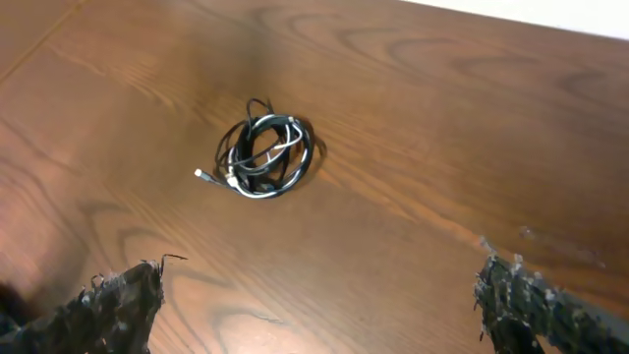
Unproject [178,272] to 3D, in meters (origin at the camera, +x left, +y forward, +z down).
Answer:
(0.183, 0.436, 0.134)

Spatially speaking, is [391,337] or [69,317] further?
[391,337]

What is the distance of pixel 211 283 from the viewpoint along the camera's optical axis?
0.418 meters

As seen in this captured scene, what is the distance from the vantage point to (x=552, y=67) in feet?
1.411

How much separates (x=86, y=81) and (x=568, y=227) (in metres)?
0.859

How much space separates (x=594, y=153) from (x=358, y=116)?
288 mm

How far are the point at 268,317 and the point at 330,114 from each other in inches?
11.53

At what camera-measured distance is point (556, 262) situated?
336 millimetres

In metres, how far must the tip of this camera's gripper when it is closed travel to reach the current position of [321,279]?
0.307

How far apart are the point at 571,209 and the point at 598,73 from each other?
0.199m

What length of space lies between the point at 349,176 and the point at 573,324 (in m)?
0.374

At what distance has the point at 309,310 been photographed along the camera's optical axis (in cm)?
37.6

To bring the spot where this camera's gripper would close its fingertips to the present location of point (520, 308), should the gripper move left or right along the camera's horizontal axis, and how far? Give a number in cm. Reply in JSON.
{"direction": "right", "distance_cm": 5.0}

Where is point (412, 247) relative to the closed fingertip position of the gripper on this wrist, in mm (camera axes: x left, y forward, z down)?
(-120, 283, 50)

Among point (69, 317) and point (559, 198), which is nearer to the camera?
point (69, 317)

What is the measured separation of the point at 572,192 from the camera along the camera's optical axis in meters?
0.361

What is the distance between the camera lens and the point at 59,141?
1.996 ft

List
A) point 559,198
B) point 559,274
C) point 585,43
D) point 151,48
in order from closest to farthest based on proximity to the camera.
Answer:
point 559,274 → point 559,198 → point 585,43 → point 151,48

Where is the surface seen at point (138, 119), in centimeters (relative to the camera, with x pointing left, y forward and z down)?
(31.7, 58.1, -10.2)

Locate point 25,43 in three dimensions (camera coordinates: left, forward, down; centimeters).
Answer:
(68.5, 75.8, -31.5)

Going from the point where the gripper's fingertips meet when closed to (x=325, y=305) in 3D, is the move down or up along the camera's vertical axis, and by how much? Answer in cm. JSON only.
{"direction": "down", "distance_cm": 11.8}

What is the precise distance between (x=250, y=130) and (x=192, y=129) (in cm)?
12.4

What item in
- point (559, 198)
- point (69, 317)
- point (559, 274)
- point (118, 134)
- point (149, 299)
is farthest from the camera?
point (118, 134)

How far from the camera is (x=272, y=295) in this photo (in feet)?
1.290

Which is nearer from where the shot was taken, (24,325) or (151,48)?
(24,325)

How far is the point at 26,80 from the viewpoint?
72.3cm

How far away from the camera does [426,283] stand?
0.358 meters
